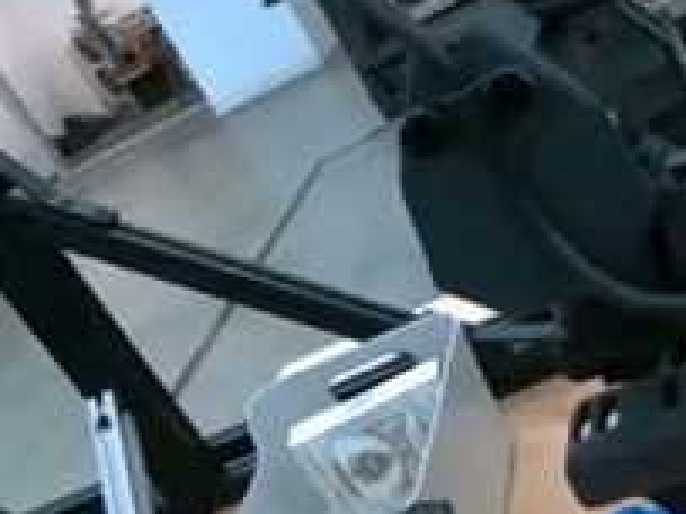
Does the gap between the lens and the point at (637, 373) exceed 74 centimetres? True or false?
false
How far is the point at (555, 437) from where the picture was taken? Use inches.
That's 22.9 inches.
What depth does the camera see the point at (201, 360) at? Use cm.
It's roughly 364.0 centimetres from the lens.
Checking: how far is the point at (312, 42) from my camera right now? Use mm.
Maybe 5596 millimetres.
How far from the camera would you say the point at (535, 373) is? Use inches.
The depth is 25.4 inches.
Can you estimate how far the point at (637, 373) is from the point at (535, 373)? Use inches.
Approximately 11.0 inches.
